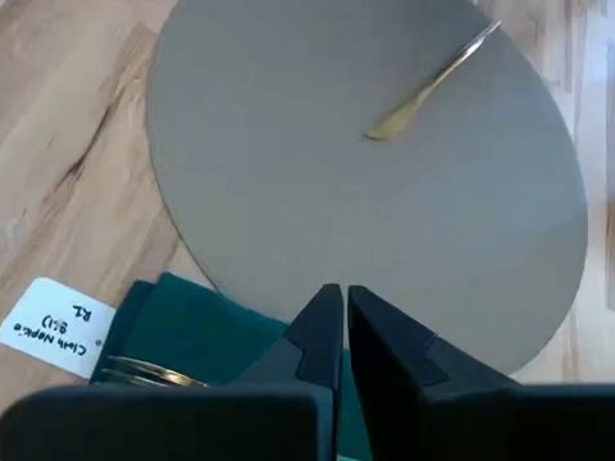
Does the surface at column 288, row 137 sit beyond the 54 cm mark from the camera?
No.
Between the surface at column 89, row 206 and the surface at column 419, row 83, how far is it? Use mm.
Around 266 mm.
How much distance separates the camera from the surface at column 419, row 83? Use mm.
Around 344 mm.
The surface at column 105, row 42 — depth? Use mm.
Around 260 mm.
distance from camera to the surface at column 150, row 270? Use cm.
Around 22.9 cm.
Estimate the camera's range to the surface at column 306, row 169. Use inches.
Around 11.1 in.
